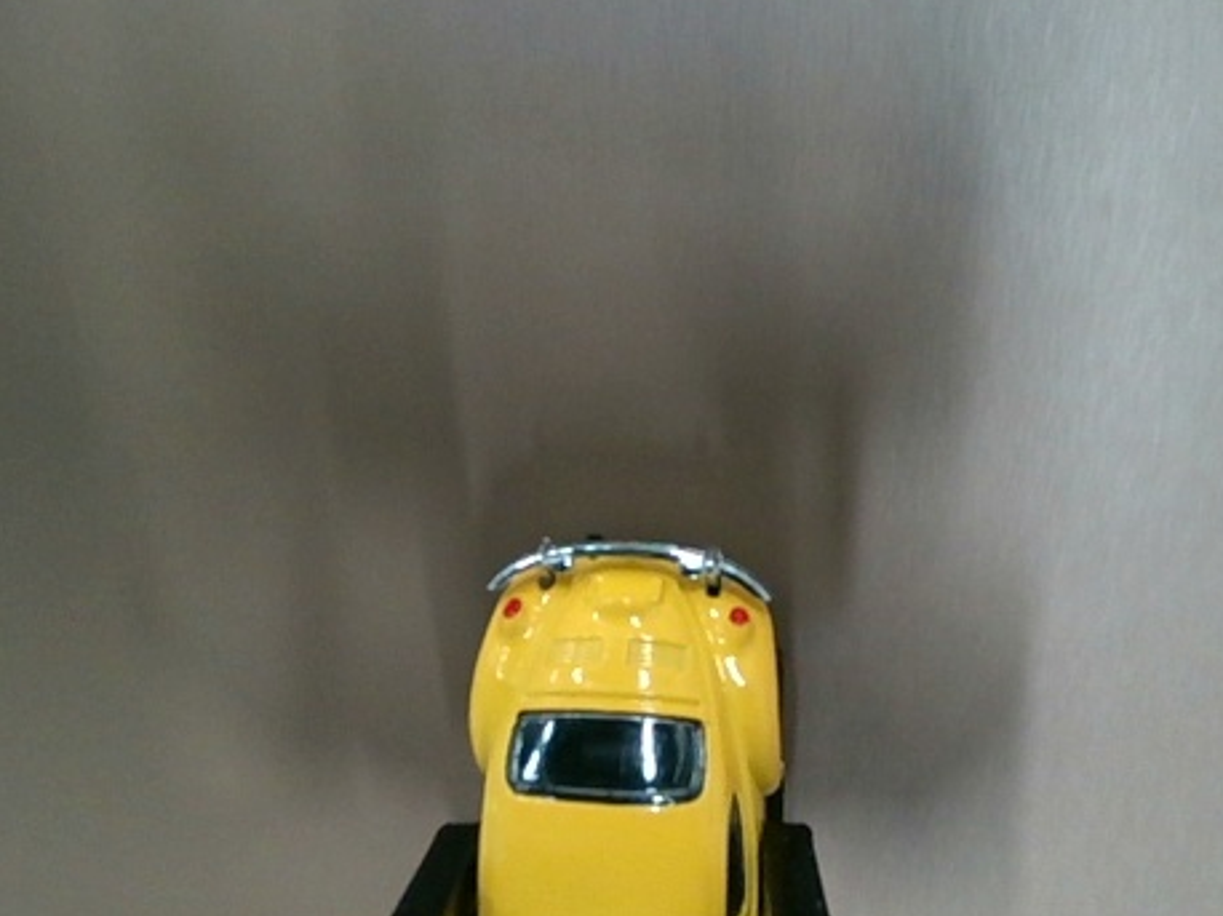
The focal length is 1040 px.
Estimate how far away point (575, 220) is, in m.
0.142
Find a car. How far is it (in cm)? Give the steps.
Location: (628, 751)
Edge pixels: (481, 829), (762, 829)
Apparent span = 762 - 481 = 281 px
Real span: about 3.8 cm
Depth = focal length * real span / apparent span = 1040 * 3.8 / 281 = 14.1 cm
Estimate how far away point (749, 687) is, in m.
0.142
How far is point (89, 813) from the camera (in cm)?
18.2
